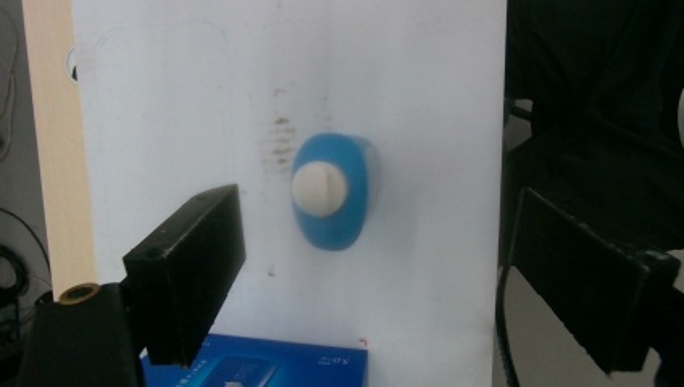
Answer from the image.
Please estimate how far the spot at pixel [171, 89] lies from the spot at pixel [491, 52]. Answer in centimetres.

I get 36.2 cm.

From where this photo was taken, how far away is the spot at pixel [481, 255]? Answer in centimetres.

I'd estimate 38.0 cm.

Which sits further from the lens, the spot at pixel [542, 81] or the spot at pixel [257, 350]?

It would be the spot at pixel [542, 81].

I'd like the distance from the camera to the spot at pixel [387, 71]. Answer in centimetres.

Maybe 37.5 cm.

Judging from the image, how far is the spot at pixel [387, 71] from the spot at pixel [257, 350]? Answer in centimetres.

Estimated: 34.8 cm.

What depth does the camera see the spot at pixel [491, 52] at? Answer in centimetres.

Depth: 35.7 cm.

What's the distance from my viewpoint to the spot at pixel [171, 89]? Answer in centimetres.

It's roughly 41.6 cm from the lens.

I need to know: is the spot at pixel [102, 42] over 30 cm from the camera?

Yes.

